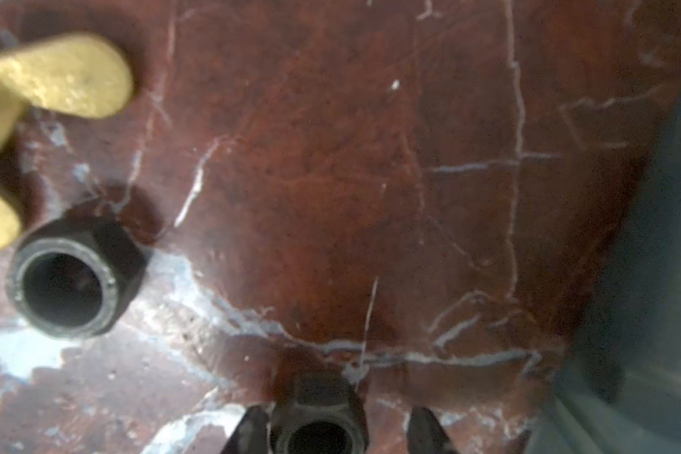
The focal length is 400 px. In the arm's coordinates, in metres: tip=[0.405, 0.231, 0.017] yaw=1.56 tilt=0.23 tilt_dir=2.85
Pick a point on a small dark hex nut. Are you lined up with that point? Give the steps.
Small dark hex nut: pixel (320, 439)
Spot straight below the gripper: (339, 423)
Offset right in the image: about -0.005 m
Offset up in the image: about -0.003 m
Image right, in the arm's axes = (cos(yaw), sin(yaw)) = (cos(1.56), sin(1.56)) = (0.011, 1.000)
Image up, in the arm's axes = (-sin(yaw), cos(yaw)) = (-1.000, 0.011)
Move = offset right * image right + offset up * image up = -0.005 * (0.011, 1.000) + (-0.003) * (-1.000, 0.011) = (0.003, -0.005) m
Target = tip + move = (0.405, 0.231) + (0.003, -0.005) = (0.408, 0.226) m
Distance to move = sqrt(0.003^2 + (-0.005)^2) = 0.006 m
Lined up (within 0.02 m)? 0.006 < 0.02, so yes
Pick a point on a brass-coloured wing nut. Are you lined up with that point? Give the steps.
Brass-coloured wing nut: pixel (10, 111)
Spot straight below the gripper: (339, 423)
Offset right in the image: about -0.057 m
Offset up in the image: about 0.068 m
Image right, in the arm's axes = (cos(yaw), sin(yaw)) = (cos(1.56), sin(1.56)) = (0.011, 1.000)
Image up, in the arm's axes = (-sin(yaw), cos(yaw)) = (-1.000, 0.011)
Move = offset right * image right + offset up * image up = -0.057 * (0.011, 1.000) + 0.068 * (-1.000, 0.011) = (-0.069, -0.056) m
Target = tip + move = (0.405, 0.231) + (-0.069, -0.056) = (0.336, 0.175) m
Distance to move = sqrt((-0.069)^2 + (-0.056)^2) = 0.089 m
Lined up (within 0.02 m)? 0.089 >= 0.02, so no
